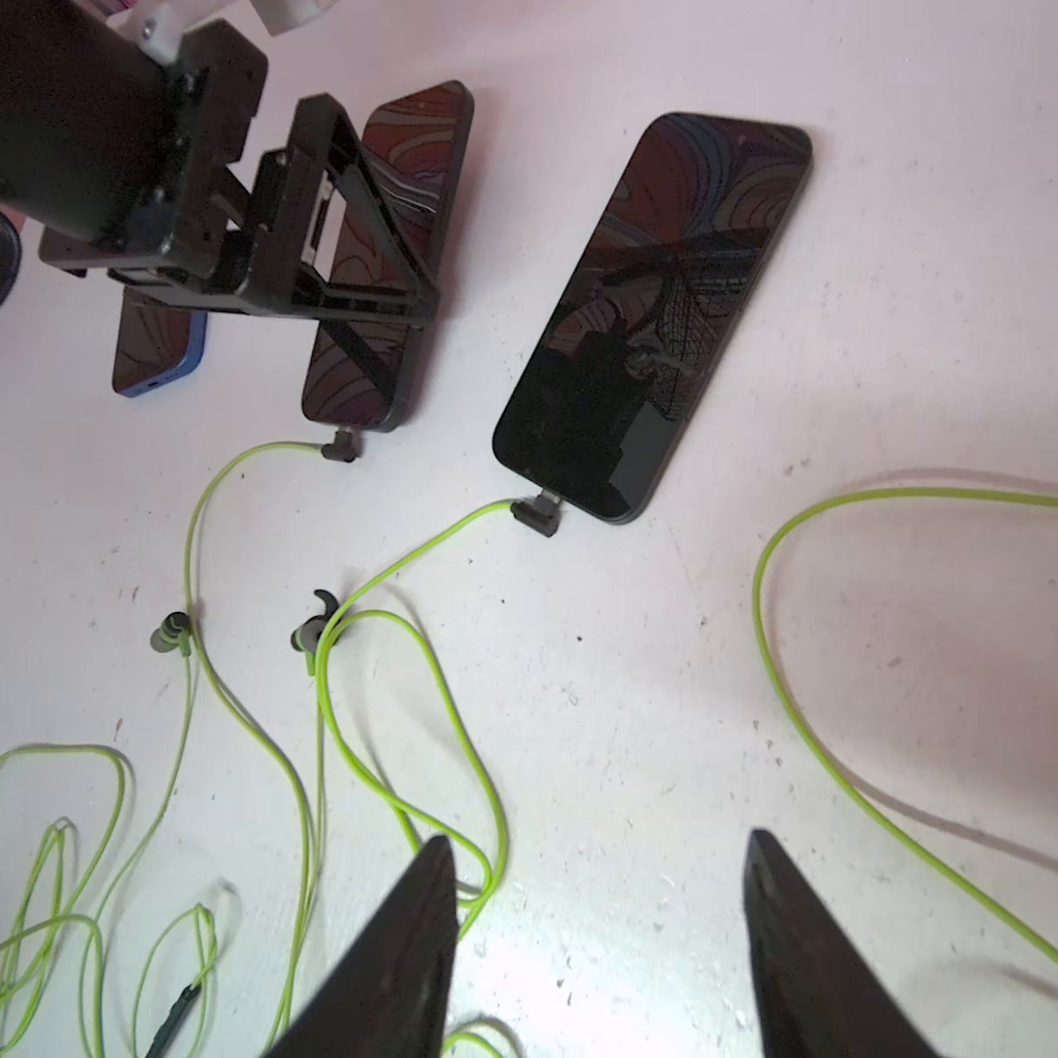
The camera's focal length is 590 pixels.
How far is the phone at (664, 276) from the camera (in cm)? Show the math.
Physical size ≈ 15.2 cm
Opposite edges: (557, 494), (742, 120)
Size in pixels = √((742 - 557)² + (494 - 120)²) = 417 px
Depth = focal length · physical size / size in pixels = 590 · 15.2 / 417 = 21.5 cm
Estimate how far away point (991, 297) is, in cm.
18.5
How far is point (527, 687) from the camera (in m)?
0.217
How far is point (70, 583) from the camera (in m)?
0.343
